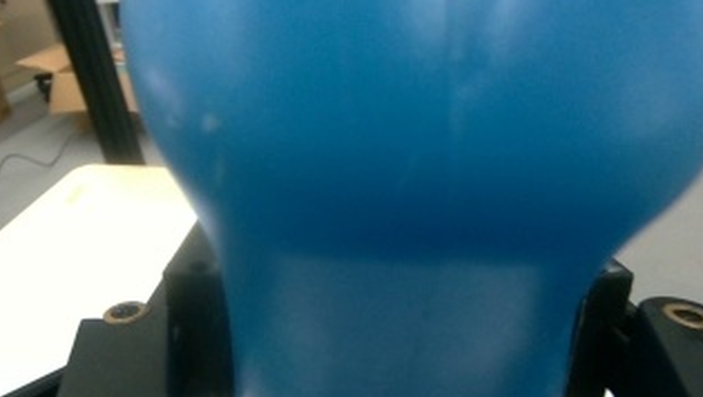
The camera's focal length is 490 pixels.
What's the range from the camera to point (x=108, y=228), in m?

It's about 0.498 m away.

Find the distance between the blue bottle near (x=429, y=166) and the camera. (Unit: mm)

Roughly 49 mm.

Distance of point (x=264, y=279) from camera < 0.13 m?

Yes

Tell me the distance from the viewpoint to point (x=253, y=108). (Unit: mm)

Roughly 49 mm from the viewpoint.

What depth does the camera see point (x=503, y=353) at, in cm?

Roughly 6.4 cm from the viewpoint.

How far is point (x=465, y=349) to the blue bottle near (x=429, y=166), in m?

Best guess: 0.027 m.

